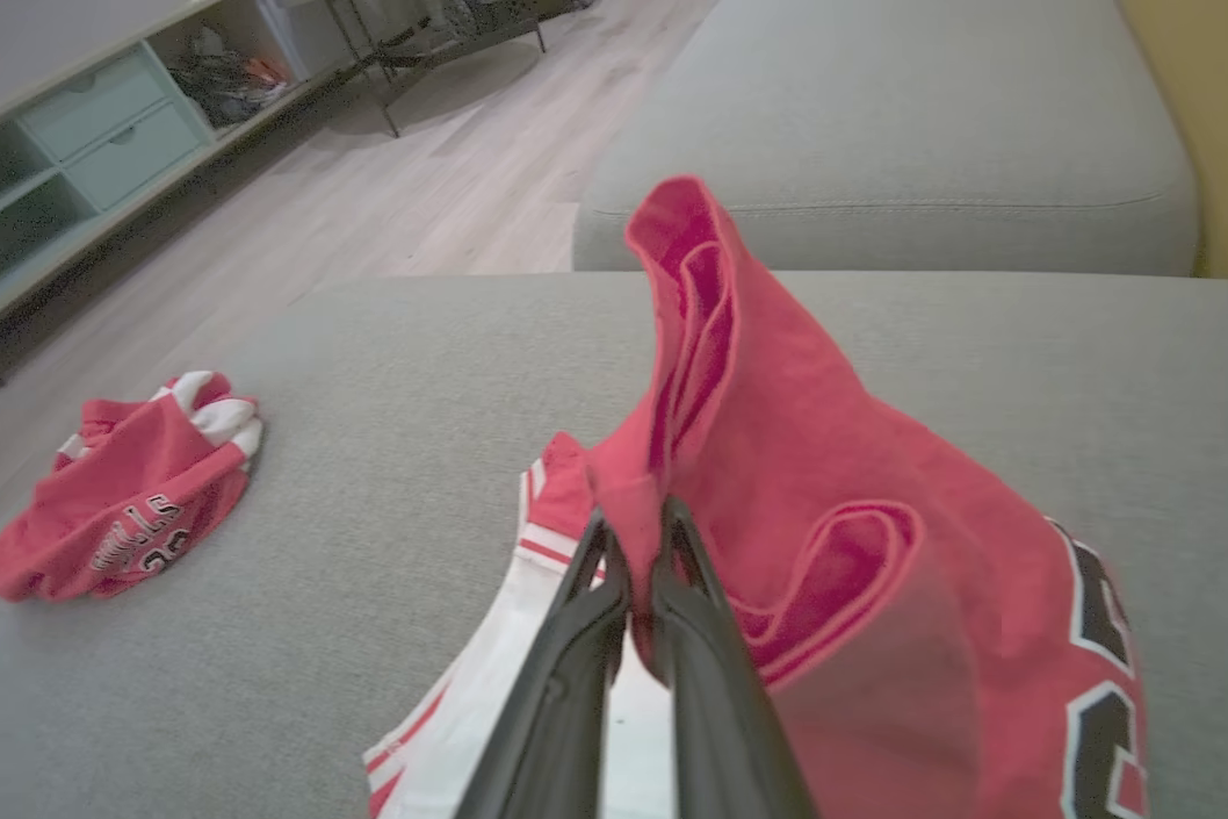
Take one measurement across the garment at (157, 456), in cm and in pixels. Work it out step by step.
Real span ≈ 16.2 cm
Endpoints: (62, 599), (213, 373)
Span in the image = √((213 − 62)² + (599 − 373)²) = 272 px
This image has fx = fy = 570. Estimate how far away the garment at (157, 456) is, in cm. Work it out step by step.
Distance = focal length × real span / span in the image = 570 × 16.2 / 272 = 33.9 cm
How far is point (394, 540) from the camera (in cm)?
30.3
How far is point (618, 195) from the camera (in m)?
0.58
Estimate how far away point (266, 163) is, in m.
2.13
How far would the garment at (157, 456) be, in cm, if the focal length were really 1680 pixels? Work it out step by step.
Distance = focal length × real span / span in the image = 1680 × 16.2 / 272 = 100.1 cm
